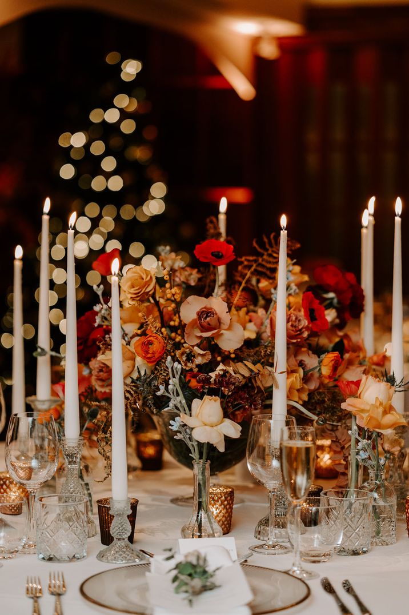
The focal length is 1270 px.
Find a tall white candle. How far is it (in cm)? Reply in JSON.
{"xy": [118, 396], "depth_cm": 171.0}
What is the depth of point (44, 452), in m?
1.77
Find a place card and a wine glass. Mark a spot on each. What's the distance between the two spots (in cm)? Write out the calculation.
Place card: pixel (208, 543), depth: about 168.8 cm
Wine glass: pixel (298, 480), depth: about 164.0 cm
Gap in the image plane: about 14.6 cm
Depth gap = 168.8 - 164.0 = 4.8 cm
Total distance = sqrt(gap in the image plane^2 + depth gap^2) = sqrt(14.6^2 + 4.8^2) = 15.4 cm
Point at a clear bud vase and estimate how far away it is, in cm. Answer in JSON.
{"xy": [381, 508], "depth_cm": 182.7}
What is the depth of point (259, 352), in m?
1.94
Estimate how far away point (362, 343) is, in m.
2.17
